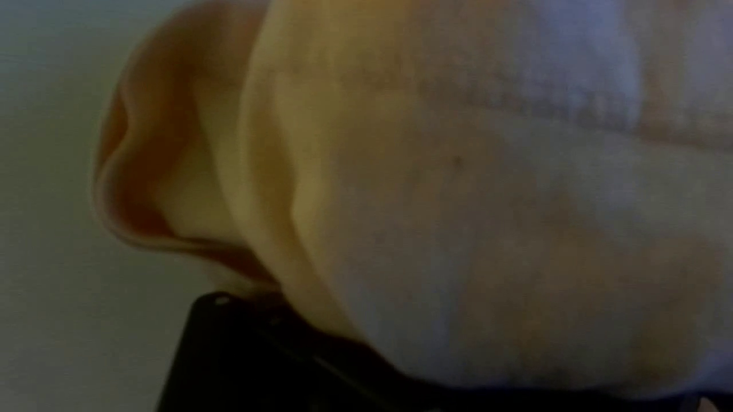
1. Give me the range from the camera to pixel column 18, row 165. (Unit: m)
Seen from the camera, pixel column 18, row 165 lies at a depth of 0.120 meters.
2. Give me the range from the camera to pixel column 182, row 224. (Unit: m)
Seen from the camera, pixel column 182, row 224 lies at a depth of 0.122 meters.
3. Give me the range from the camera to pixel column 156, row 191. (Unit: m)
Seen from the camera, pixel column 156, row 191 lies at a depth of 0.123 meters.
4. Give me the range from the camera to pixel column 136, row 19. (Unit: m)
Seen from the camera, pixel column 136, row 19 lies at a depth of 0.102 meters.
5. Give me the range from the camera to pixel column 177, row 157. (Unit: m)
Seen from the camera, pixel column 177, row 157 lies at a depth of 0.121 meters.
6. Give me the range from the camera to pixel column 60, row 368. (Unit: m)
Seen from the camera, pixel column 60, row 368 lies at a depth of 0.162 meters.
